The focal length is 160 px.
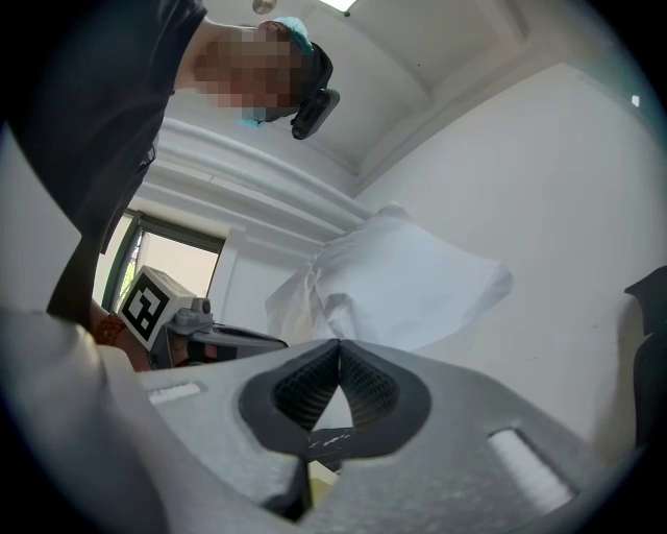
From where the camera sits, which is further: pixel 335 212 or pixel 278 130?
pixel 278 130

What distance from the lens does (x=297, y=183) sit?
0.968 m

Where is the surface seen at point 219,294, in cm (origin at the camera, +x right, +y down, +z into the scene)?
(-79.8, 20.8, 94.5)

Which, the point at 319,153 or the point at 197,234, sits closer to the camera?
the point at 197,234

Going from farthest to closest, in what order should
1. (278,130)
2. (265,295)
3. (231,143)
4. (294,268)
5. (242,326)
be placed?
(278,130) > (294,268) > (265,295) > (242,326) > (231,143)

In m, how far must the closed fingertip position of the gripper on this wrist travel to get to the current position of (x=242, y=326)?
1.151

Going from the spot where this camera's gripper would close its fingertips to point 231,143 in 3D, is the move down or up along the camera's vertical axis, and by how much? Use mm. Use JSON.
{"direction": "up", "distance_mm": 763}

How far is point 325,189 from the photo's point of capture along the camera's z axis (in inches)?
39.71

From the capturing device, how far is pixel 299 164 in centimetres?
162.1

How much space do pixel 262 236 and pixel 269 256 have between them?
0.595ft

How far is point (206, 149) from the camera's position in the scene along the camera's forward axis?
0.683 m

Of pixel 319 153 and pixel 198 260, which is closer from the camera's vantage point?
pixel 198 260

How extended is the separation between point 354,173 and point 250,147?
1693 millimetres

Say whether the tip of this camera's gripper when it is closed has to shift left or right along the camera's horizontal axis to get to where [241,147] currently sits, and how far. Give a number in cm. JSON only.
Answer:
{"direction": "left", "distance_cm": 54.1}

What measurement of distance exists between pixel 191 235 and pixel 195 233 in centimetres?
4.2

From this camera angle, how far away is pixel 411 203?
40.60 inches

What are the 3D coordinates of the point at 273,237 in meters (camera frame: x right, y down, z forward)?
(-0.524, -0.237, 1.300)

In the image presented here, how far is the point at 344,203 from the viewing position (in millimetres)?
1110

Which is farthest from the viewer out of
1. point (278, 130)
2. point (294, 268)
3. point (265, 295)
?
point (278, 130)

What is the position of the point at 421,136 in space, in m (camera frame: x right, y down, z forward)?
(0.795, -1.173, 1.090)

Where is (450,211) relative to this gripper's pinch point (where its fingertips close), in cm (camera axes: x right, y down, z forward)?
(67.5, -36.1, 65.4)

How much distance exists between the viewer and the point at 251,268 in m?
1.139

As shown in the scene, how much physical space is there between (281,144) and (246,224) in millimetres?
1193

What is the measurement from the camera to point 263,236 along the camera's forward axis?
124.9cm

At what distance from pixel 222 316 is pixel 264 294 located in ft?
1.116

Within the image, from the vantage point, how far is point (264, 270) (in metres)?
1.191

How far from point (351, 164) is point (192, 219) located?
2.127 metres
